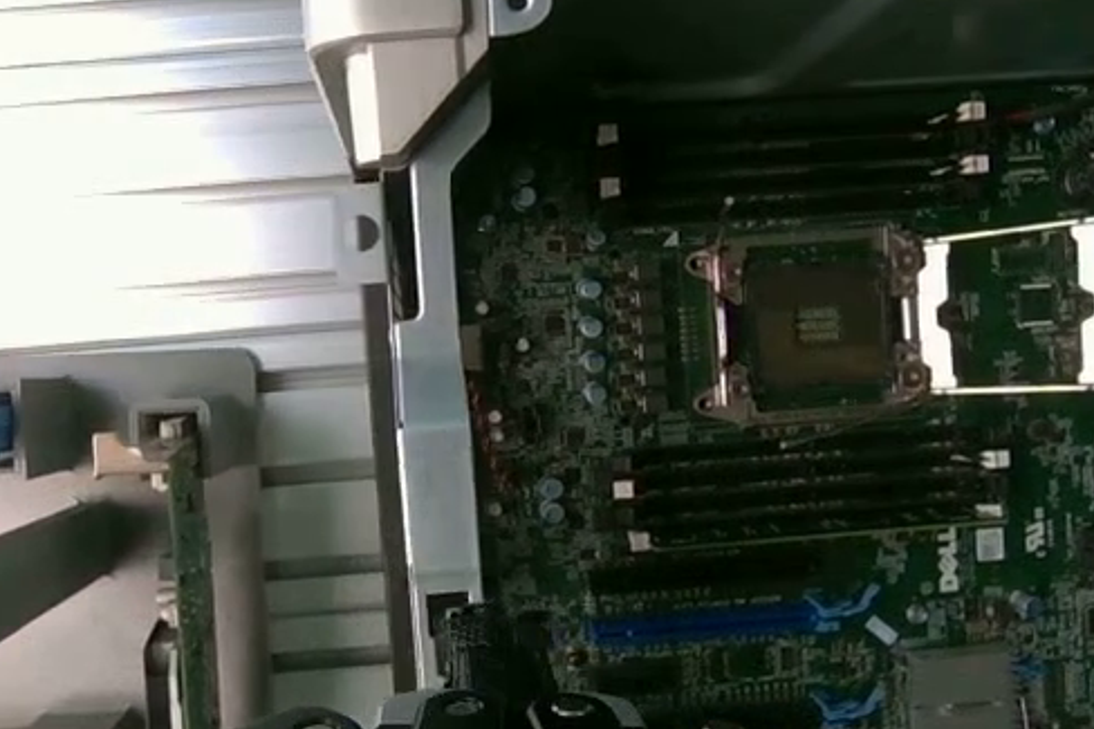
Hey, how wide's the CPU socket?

In reality, the CPU socket is 8.3 centimeters wide.

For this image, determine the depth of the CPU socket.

The CPU socket appears at a camera distance of 35.3 centimeters.

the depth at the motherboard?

In camera coordinates, the motherboard has a depth of 35.3 centimeters.

